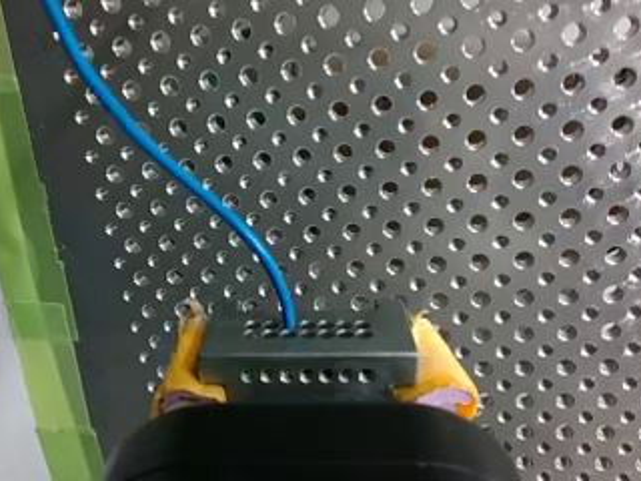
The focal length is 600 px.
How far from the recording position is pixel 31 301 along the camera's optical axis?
1.143ft

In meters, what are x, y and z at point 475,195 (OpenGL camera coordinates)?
(0.073, 0.021, -0.286)

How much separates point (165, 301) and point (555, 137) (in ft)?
0.71

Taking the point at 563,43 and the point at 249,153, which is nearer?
the point at 563,43

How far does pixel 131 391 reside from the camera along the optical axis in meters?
0.36

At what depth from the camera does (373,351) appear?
10.8cm

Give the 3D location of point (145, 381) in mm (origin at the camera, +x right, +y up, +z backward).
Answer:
(-105, -85, -356)

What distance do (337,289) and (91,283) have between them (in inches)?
5.54

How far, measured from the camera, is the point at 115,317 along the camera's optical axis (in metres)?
0.34

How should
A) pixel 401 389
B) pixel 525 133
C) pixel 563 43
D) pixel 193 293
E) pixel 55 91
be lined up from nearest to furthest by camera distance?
pixel 401 389, pixel 563 43, pixel 525 133, pixel 55 91, pixel 193 293

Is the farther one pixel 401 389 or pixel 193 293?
pixel 193 293

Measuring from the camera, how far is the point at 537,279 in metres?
0.30

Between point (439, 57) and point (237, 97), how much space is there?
0.10 m

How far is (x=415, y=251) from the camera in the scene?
301mm

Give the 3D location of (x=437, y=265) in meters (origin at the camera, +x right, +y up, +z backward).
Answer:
(0.059, -0.013, -0.306)

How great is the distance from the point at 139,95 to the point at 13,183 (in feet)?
0.30

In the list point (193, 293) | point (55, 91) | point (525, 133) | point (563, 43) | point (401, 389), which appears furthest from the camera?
point (193, 293)

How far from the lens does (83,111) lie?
0.991 feet

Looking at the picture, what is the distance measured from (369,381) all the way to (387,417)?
0.090ft

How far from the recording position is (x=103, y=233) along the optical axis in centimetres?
32.5

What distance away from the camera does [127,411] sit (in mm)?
367

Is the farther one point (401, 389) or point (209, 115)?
point (209, 115)

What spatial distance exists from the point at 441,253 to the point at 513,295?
0.04 m
